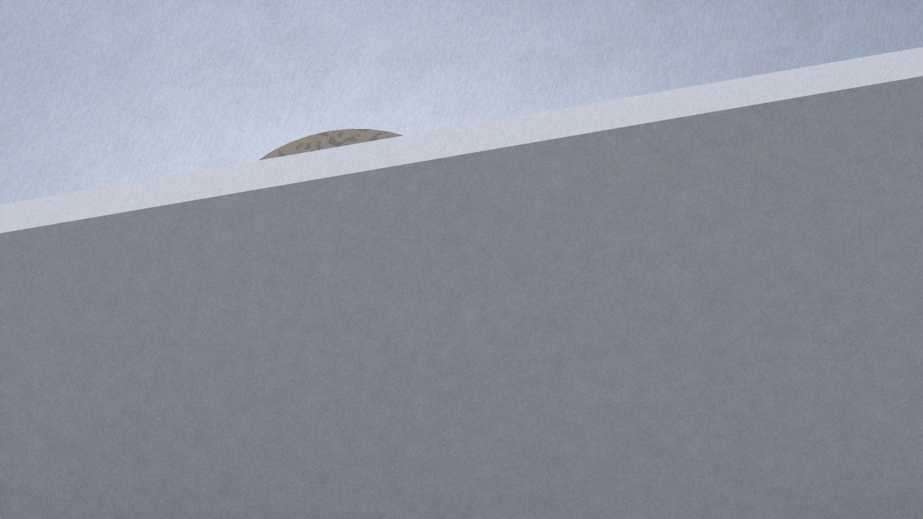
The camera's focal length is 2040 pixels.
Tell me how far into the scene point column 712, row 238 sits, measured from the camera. 0.45 m
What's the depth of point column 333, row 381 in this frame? 0.47 m
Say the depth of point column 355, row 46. 2.13 m
